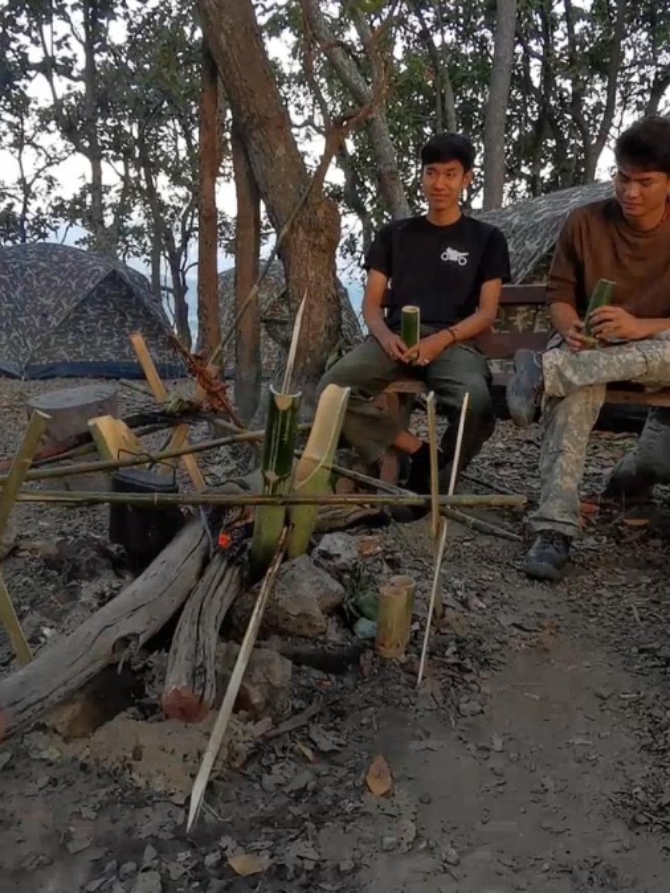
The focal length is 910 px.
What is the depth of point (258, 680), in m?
2.46
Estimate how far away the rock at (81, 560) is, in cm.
330.9
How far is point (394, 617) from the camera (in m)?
2.77
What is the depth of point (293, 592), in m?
2.79
